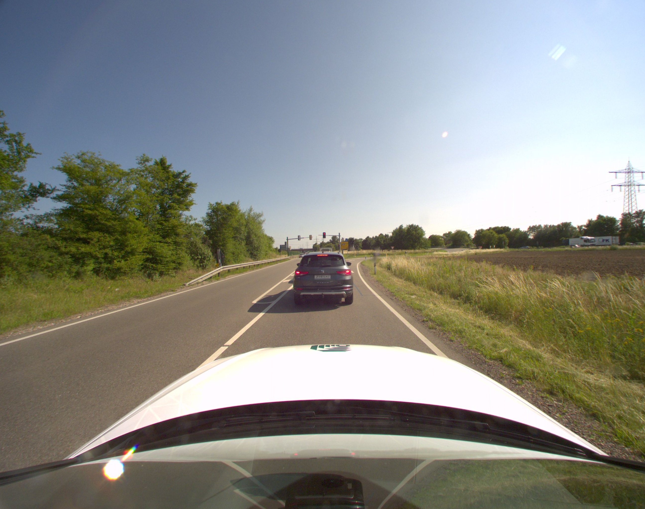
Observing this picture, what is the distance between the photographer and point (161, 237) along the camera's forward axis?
45.6ft

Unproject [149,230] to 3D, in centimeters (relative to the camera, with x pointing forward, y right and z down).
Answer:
(1348, -990, -128)

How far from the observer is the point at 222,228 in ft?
81.8

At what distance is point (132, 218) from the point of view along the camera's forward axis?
38.5ft

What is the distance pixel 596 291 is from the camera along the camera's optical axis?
545 centimetres

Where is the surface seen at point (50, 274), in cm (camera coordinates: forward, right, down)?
(923, -1057, 82)

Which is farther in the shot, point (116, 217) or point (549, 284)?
point (116, 217)

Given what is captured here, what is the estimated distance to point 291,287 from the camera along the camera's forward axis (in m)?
10.9

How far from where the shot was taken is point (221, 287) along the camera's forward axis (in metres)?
11.3

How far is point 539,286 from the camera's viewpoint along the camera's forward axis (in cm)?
692

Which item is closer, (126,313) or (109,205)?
(126,313)

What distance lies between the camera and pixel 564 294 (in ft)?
16.7

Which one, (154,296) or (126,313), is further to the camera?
(154,296)

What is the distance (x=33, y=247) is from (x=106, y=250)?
229 cm

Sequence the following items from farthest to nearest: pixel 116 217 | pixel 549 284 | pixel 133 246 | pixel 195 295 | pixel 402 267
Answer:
pixel 402 267 → pixel 133 246 → pixel 116 217 → pixel 195 295 → pixel 549 284

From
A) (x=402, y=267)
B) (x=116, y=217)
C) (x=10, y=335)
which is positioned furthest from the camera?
(x=402, y=267)

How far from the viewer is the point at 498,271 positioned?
29.4 feet

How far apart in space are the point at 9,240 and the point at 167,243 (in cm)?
699

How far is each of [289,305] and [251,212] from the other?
3389 cm

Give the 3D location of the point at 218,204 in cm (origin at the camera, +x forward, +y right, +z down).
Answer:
(2446, -1099, -488)

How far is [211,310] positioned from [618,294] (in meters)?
9.15

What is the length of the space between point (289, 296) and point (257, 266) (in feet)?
66.9

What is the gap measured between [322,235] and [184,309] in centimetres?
5113
